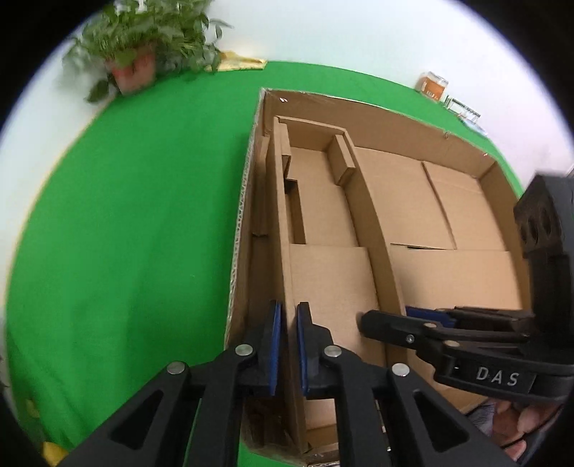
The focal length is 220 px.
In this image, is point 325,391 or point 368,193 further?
point 368,193

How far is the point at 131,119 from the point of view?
0.34 m

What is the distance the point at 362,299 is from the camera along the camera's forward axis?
0.498ft

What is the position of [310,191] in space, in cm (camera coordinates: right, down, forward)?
(2.1, -5.3, 20.2)

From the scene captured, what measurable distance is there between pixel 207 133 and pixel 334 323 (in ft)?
1.11

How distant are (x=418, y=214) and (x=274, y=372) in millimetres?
276

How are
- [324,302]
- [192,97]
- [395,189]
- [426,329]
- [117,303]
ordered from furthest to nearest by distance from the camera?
1. [192,97]
2. [395,189]
3. [117,303]
4. [324,302]
5. [426,329]

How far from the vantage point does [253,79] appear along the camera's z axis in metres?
0.43

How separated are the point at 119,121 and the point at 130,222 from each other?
0.35 m

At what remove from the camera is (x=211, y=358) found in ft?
0.57

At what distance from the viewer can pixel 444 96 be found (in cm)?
52.7

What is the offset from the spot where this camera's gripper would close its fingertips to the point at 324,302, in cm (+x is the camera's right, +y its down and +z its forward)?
(2.5, 0.2, 1.4)

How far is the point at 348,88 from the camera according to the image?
0.45 m

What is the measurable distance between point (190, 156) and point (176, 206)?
93mm

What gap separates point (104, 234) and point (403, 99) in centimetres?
78.7

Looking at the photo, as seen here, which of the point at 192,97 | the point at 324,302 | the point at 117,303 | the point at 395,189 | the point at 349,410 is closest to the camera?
the point at 349,410

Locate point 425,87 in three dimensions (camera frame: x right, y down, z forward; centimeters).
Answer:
(50.7, -59.0, 52.9)

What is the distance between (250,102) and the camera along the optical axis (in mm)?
367

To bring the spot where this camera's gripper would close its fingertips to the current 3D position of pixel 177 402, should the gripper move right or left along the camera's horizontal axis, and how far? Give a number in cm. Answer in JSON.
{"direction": "left", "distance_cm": 3.4}

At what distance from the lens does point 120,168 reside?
270 millimetres

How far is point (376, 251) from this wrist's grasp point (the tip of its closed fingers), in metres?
0.08

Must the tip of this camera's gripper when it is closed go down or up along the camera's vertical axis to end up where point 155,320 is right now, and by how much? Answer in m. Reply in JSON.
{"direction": "down", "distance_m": 0.038}

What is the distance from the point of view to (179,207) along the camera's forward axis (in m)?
0.24

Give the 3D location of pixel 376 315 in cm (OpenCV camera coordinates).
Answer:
(5.9, 4.5, 13.4)

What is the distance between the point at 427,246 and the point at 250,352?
24.7 cm

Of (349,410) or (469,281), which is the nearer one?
(349,410)

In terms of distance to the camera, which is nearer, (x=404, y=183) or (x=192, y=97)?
(x=404, y=183)
